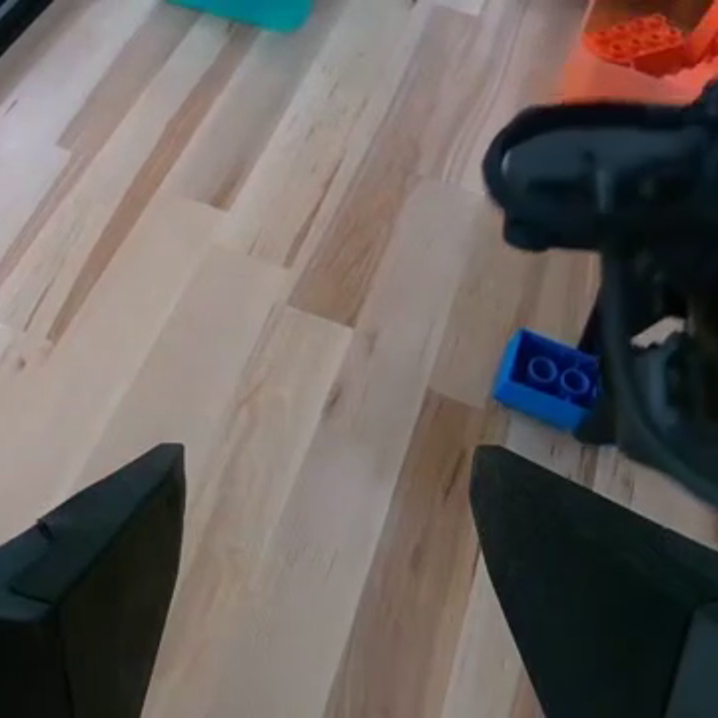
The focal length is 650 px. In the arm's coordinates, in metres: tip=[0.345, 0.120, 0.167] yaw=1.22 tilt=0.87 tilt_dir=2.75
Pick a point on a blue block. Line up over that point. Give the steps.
Blue block: pixel (549, 371)
Where the gripper would land: (287, 628)
Offset right in the image: about 0.125 m
Offset up in the image: about 0.113 m
Image right, in the arm's axes = (cos(yaw), sin(yaw)) = (cos(1.22), sin(1.22)) = (0.344, 0.939)
Image up, in the arm's axes = (-sin(yaw), cos(yaw)) = (-0.939, 0.344)
Move = offset right * image right + offset up * image up = 0.125 * (0.344, 0.939) + 0.113 * (-0.939, 0.344) = (-0.063, 0.156) m
Target = tip + move = (0.345, 0.120) + (-0.063, 0.156) = (0.282, 0.276) m
Length of the move = sqrt((-0.063)^2 + 0.156^2) = 0.168 m
Lined up to begin with (within 0.02 m)? 0.168 >= 0.02, so no
